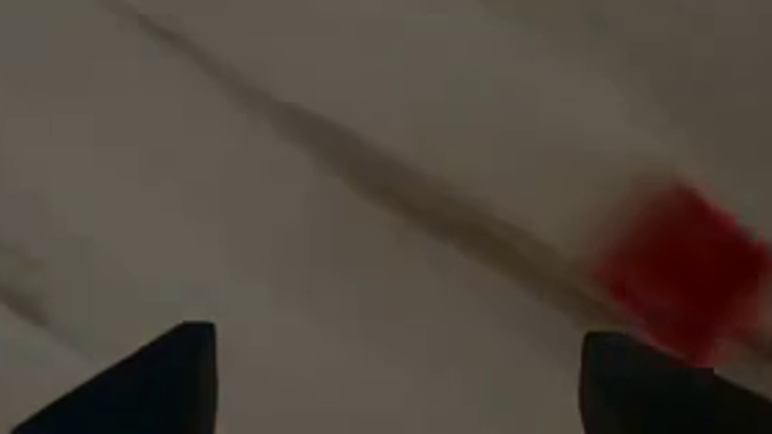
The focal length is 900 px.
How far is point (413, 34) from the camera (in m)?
0.23
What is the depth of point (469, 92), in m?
0.23
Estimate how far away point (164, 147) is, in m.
0.25
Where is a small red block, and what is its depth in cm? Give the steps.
Position in the image: (690, 269)
Opposite edges: (634, 227), (748, 327)
Span in the image = √((748 − 634)² + (327 − 227)²) = 152 px
Real span ≈ 3.7 cm
Distance = focal length × real span / span in the image = 900 × 3.7 / 152 = 21.9 cm
